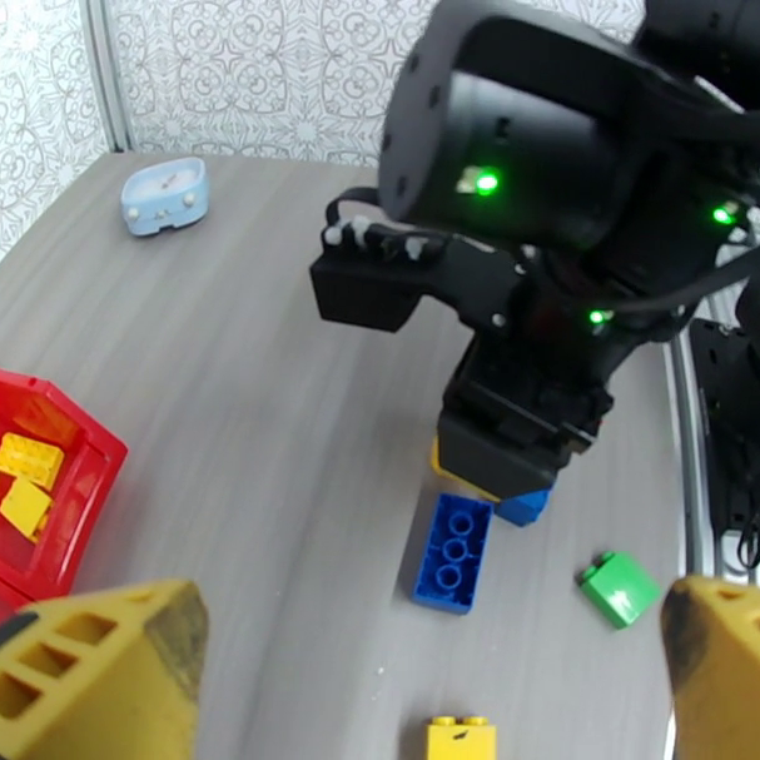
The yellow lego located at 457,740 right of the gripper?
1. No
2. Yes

2

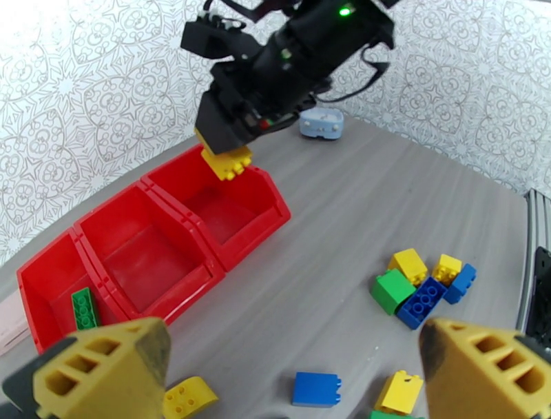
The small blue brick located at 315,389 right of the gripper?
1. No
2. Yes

2

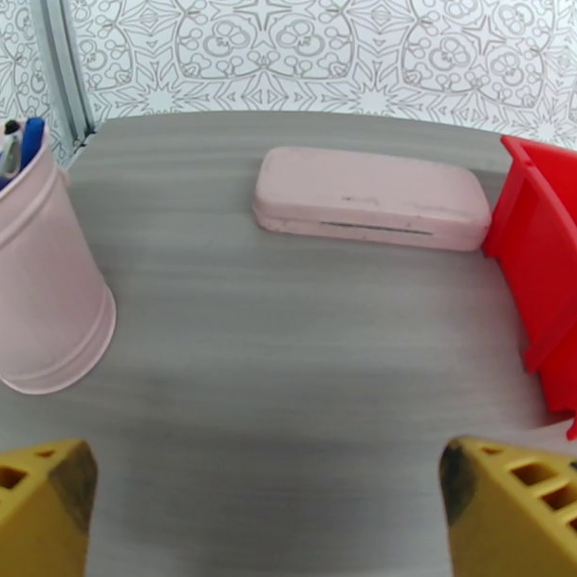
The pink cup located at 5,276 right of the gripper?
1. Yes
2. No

2

